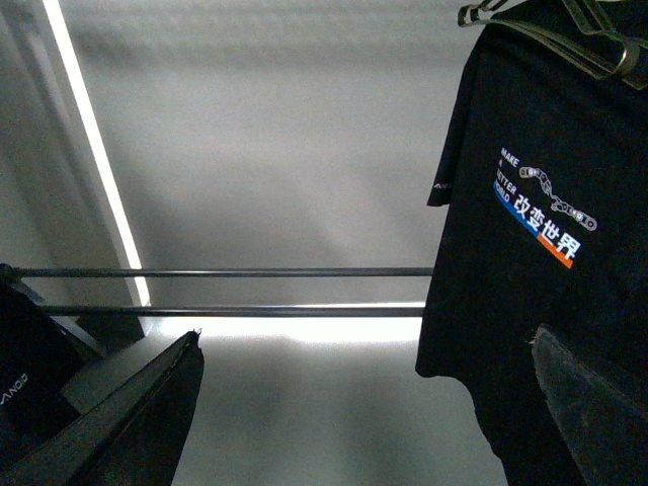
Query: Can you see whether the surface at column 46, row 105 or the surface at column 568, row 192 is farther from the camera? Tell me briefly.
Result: That would be the surface at column 46, row 105.
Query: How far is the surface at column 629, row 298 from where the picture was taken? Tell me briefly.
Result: Estimated at 39.8 centimeters.
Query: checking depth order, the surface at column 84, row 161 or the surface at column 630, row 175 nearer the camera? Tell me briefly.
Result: The nearer one is the surface at column 630, row 175.
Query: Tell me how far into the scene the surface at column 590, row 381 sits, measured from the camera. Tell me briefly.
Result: It's 8.0 centimeters away.
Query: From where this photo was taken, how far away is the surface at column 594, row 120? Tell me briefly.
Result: Depth: 42.7 centimeters.
